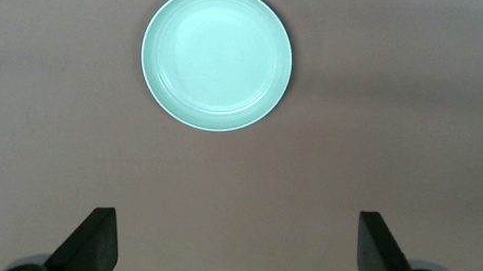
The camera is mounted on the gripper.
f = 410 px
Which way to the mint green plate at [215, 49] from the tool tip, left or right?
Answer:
left
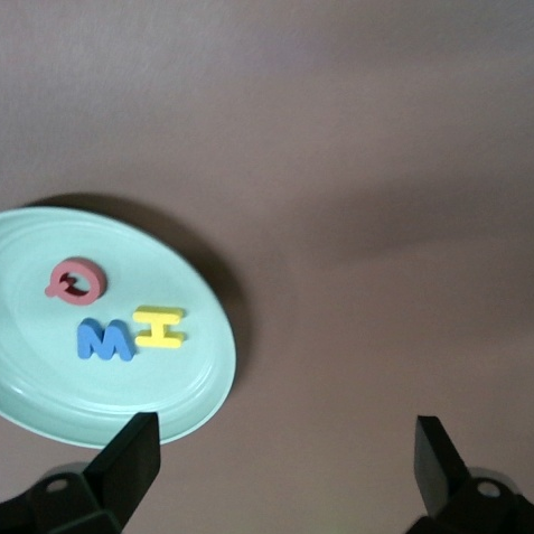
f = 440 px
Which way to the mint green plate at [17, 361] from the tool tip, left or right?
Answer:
left
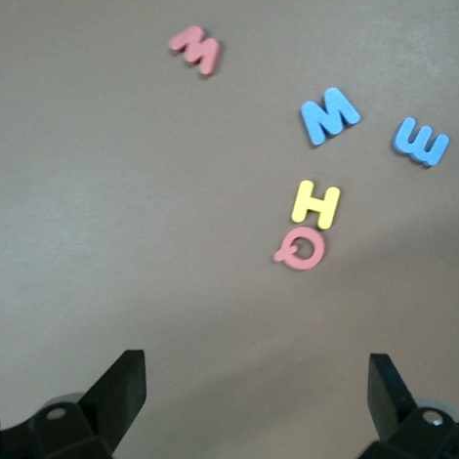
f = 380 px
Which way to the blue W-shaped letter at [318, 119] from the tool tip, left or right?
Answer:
right
